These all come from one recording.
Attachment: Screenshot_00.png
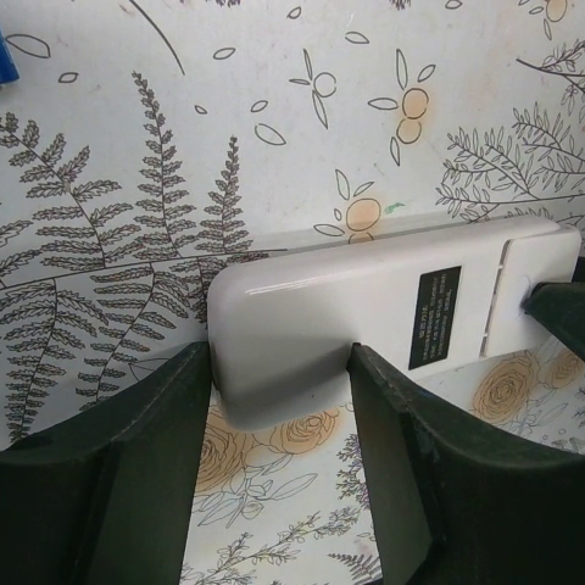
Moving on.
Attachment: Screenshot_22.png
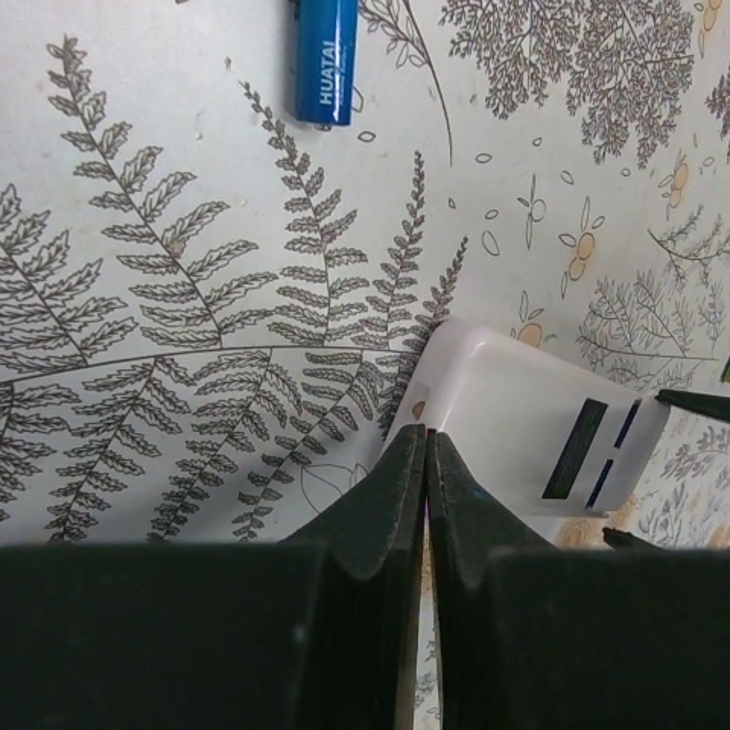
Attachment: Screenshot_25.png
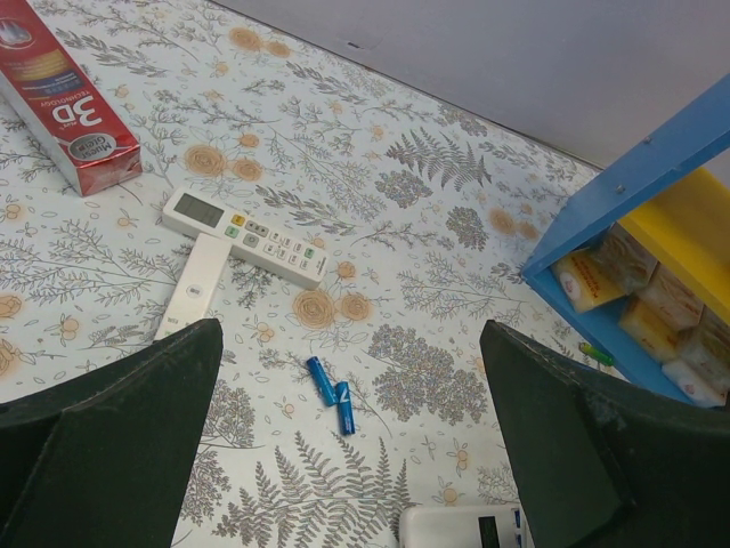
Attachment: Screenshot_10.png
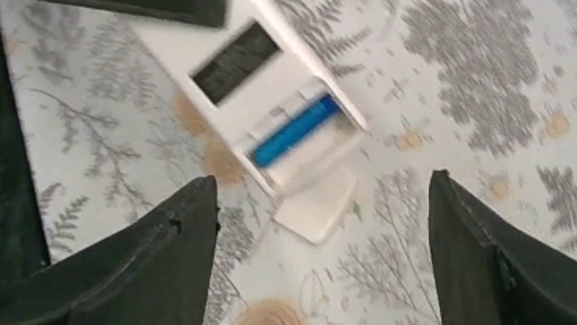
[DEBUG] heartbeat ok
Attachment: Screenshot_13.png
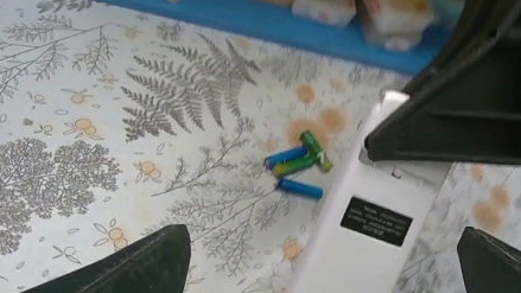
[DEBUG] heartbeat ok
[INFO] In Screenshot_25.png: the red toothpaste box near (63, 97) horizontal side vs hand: Left.
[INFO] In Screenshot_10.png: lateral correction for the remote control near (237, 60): Left.
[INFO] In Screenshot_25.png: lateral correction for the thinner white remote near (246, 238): Left.
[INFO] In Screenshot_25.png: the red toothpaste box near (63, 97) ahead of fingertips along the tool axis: 27 cm.
